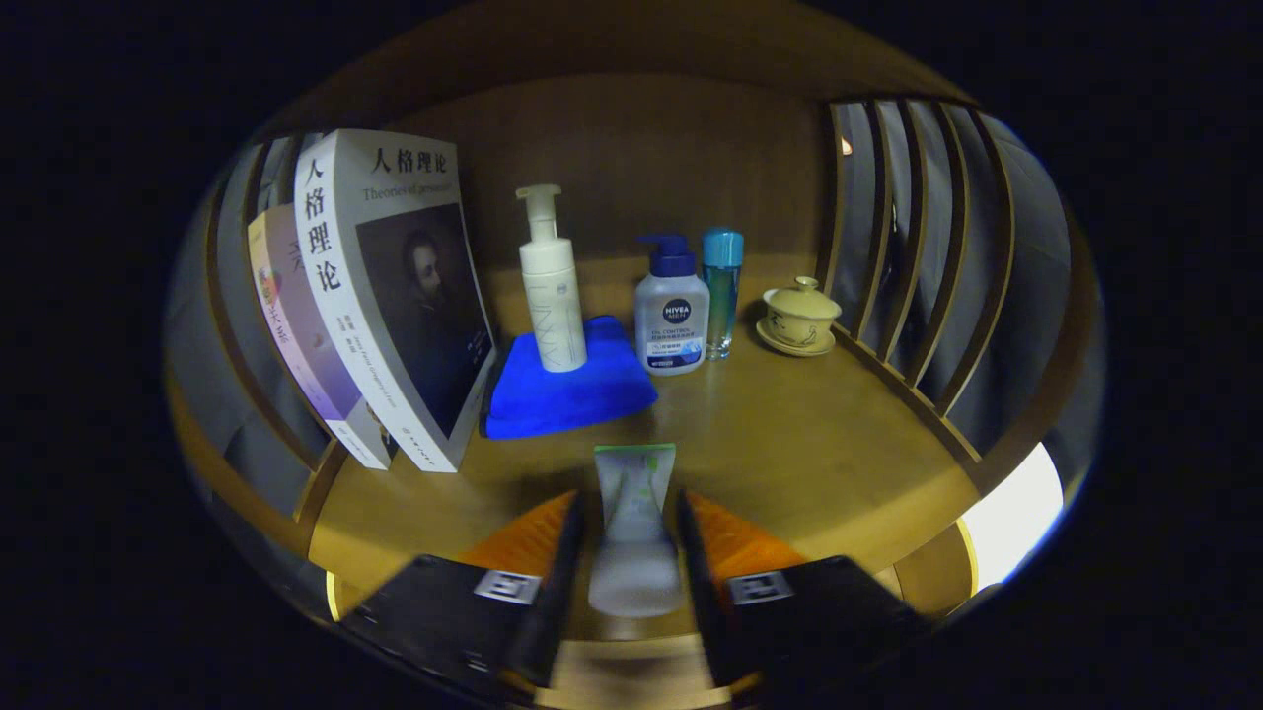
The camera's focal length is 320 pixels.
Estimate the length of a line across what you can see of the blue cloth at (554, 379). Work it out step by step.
True size: about 12.3 cm
Edges: (492, 395), (636, 360)
Apparent size = sqrt((636 - 492)^2 + (395 - 360)^2) = 148 px
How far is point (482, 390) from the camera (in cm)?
27.1
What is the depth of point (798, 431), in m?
0.22
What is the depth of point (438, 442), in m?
0.18
